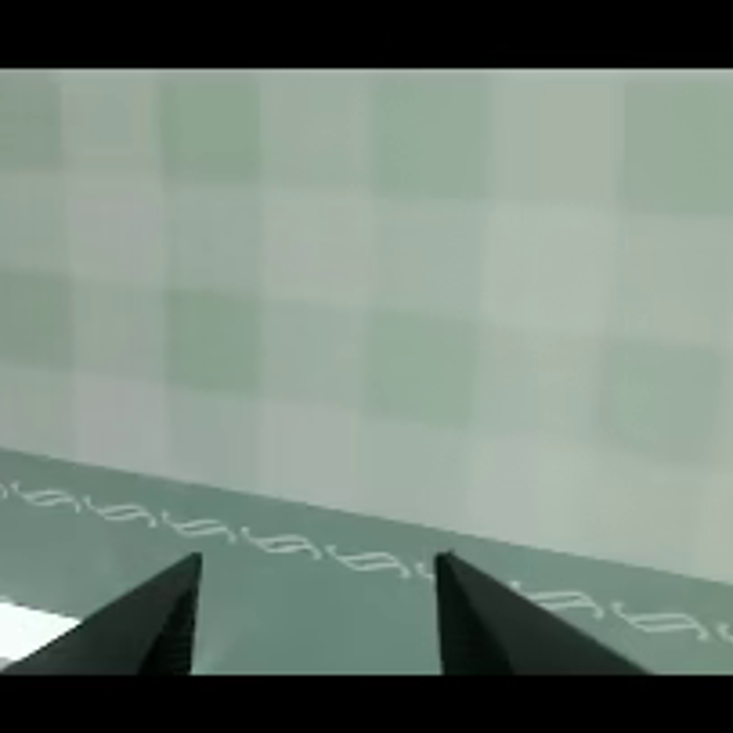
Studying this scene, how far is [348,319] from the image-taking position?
31.5 centimetres

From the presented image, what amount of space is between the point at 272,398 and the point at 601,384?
4.89 inches

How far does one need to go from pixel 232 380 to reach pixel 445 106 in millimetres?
131

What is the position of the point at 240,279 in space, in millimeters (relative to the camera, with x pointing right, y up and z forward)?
(-49, 34, 321)

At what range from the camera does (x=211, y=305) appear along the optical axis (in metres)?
0.33

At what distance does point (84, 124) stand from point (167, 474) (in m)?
0.14

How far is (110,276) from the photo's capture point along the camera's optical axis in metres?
0.33

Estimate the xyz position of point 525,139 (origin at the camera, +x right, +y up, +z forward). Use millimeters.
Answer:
(53, 76, 287)

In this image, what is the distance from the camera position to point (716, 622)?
311 millimetres

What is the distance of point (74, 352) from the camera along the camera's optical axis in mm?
346

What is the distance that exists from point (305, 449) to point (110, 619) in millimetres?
186

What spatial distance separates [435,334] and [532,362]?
36mm

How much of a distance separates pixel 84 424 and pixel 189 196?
111mm

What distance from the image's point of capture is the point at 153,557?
0.36m

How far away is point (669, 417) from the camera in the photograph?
297mm

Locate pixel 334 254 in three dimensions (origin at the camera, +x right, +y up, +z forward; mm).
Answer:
(-12, 42, 310)

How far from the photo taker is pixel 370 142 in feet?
0.98

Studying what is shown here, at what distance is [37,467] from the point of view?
0.36m
